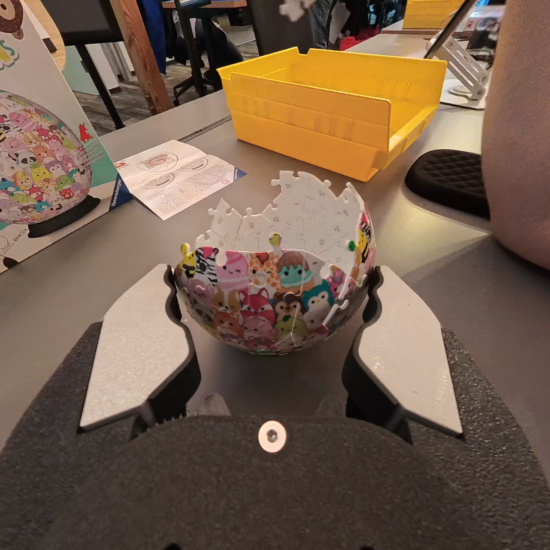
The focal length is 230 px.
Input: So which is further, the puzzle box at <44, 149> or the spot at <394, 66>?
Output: The spot at <394, 66> is further.
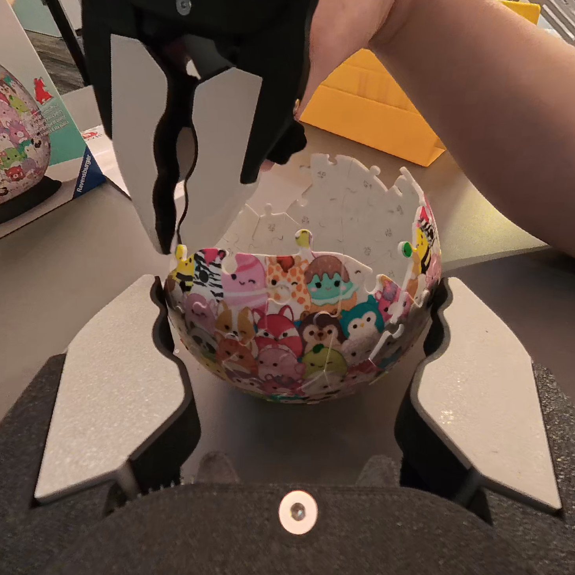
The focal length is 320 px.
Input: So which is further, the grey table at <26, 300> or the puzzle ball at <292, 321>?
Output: The grey table is further.
